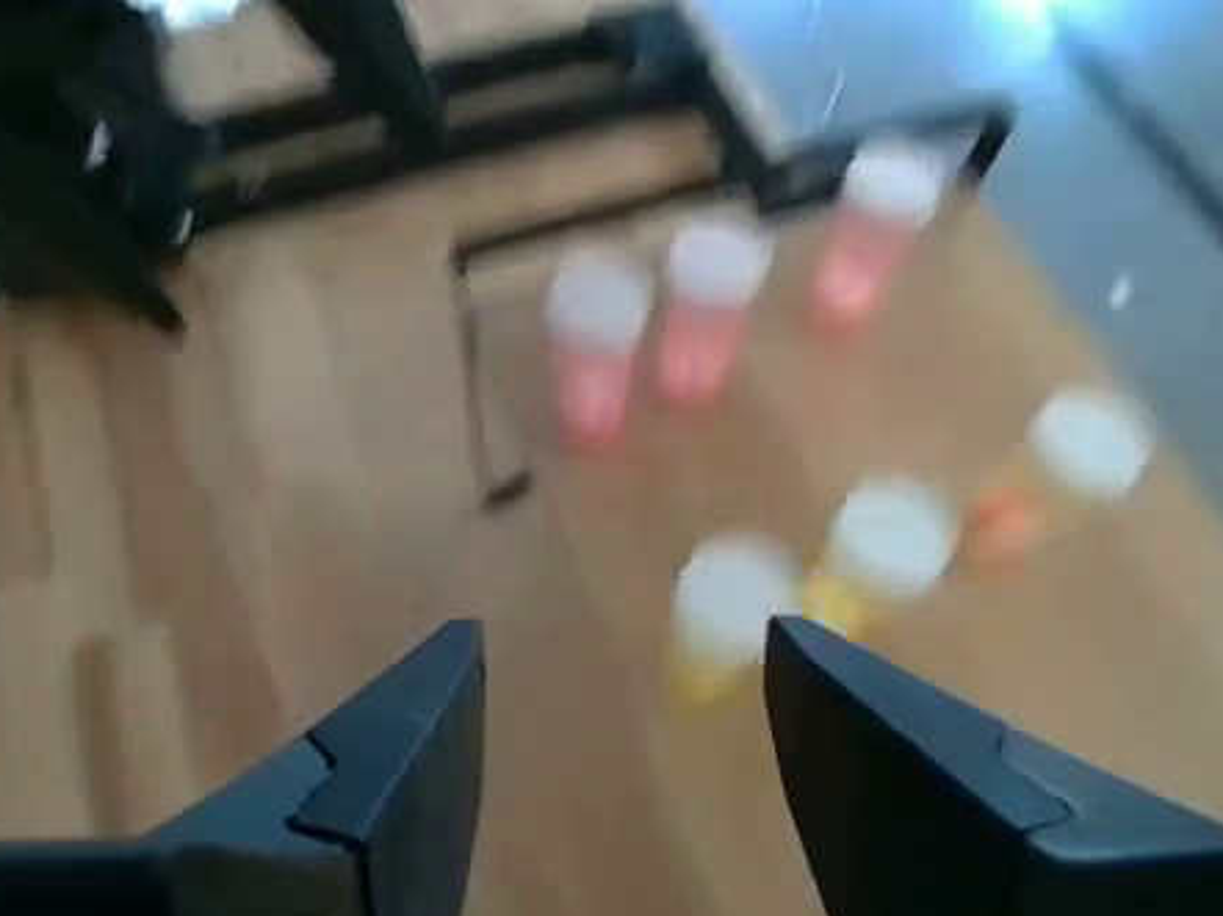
The distance from the camera to the pink white-capped bottle located at (x=601, y=289) is 0.235 metres.
A gripper closing on the pink white-capped bottle located at (x=601, y=289) needs an opening of about 0.022 metres.
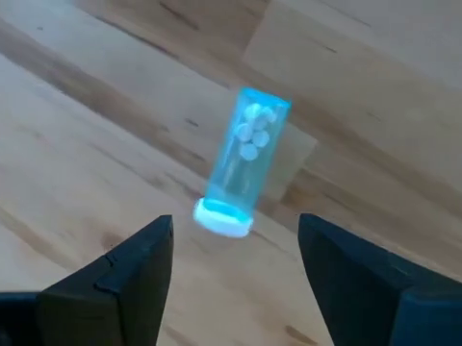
The distance from the camera to the bottle is 0.147 metres.
A gripper closing on the bottle needs an opening of about 0.025 metres.
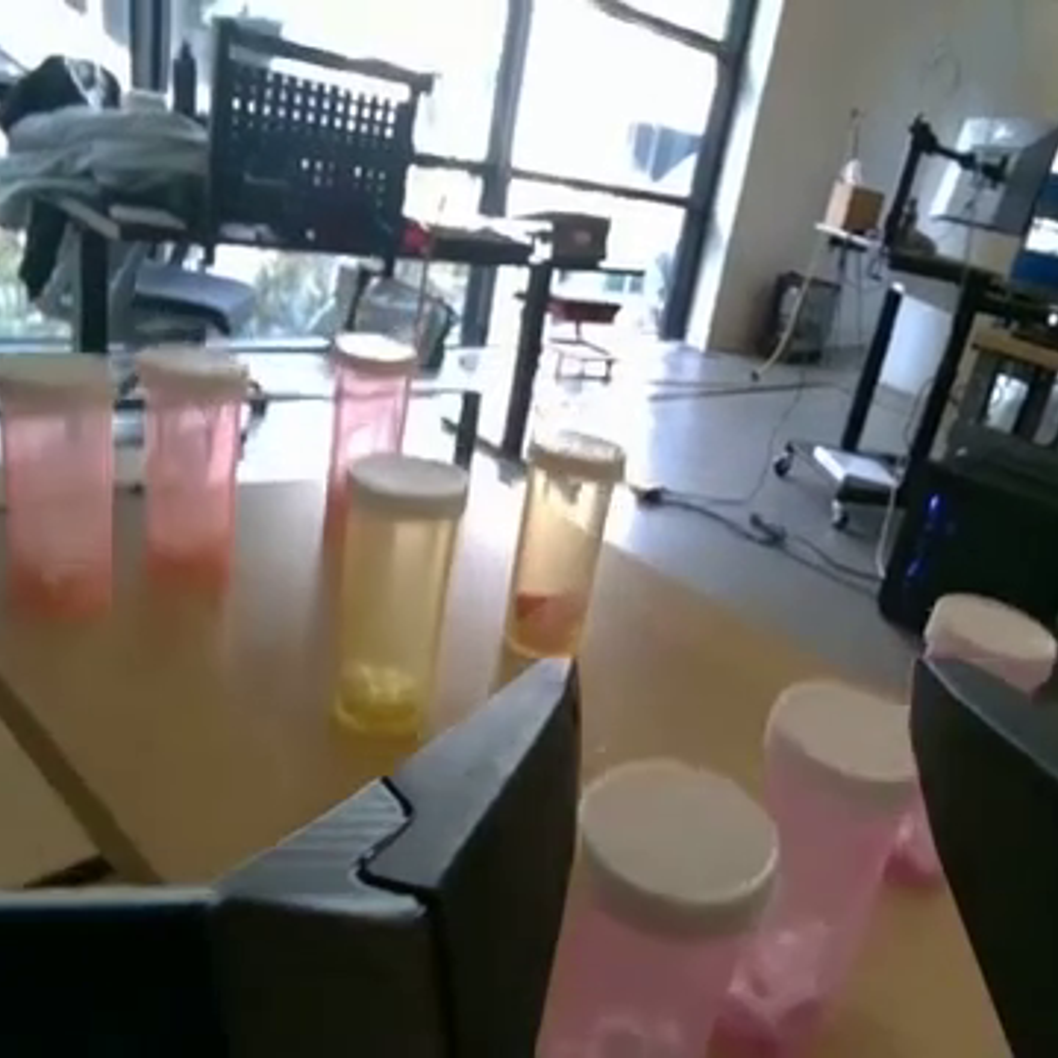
The distance from the camera to the pink bottle located at (x=54, y=392) is 0.216 metres.
